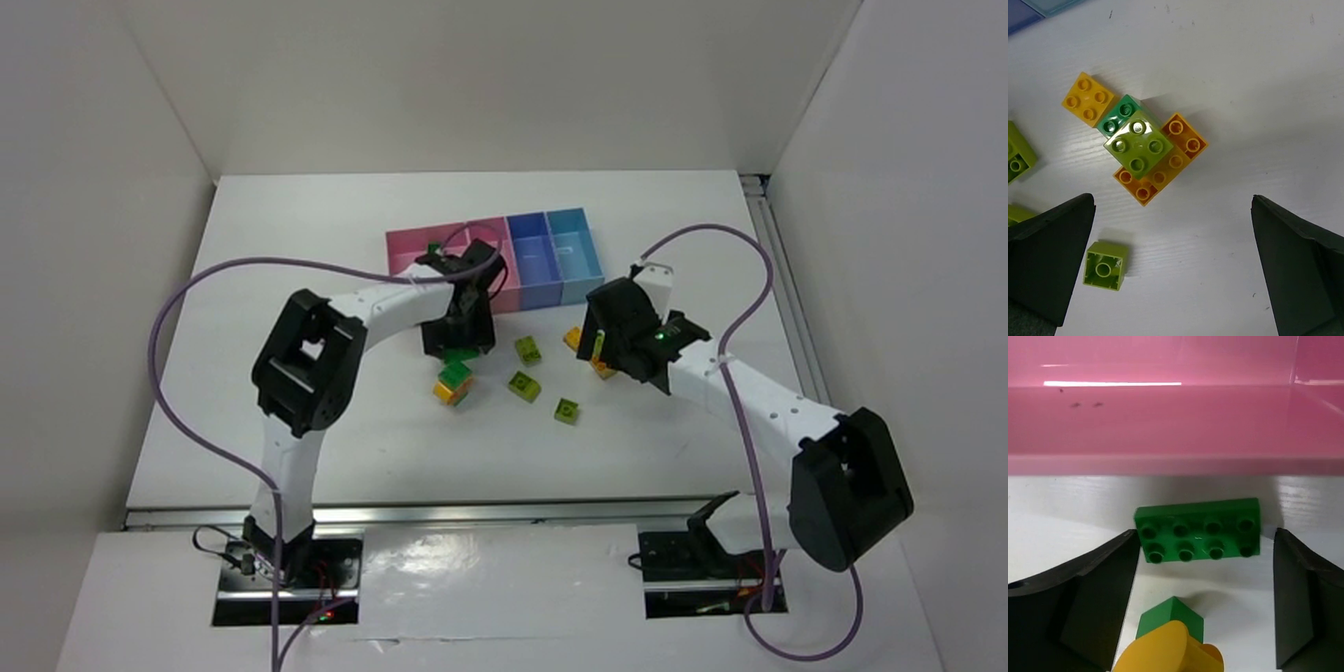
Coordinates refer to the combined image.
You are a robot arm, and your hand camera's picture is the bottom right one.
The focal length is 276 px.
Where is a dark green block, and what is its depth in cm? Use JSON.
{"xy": [1165, 616], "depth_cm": 17.1}
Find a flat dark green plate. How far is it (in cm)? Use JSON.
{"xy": [1198, 531], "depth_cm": 13.9}
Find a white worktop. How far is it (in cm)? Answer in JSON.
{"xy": [1052, 511], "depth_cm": 14.7}
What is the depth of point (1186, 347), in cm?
10.4
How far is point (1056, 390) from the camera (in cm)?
10.9
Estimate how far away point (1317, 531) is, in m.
0.150
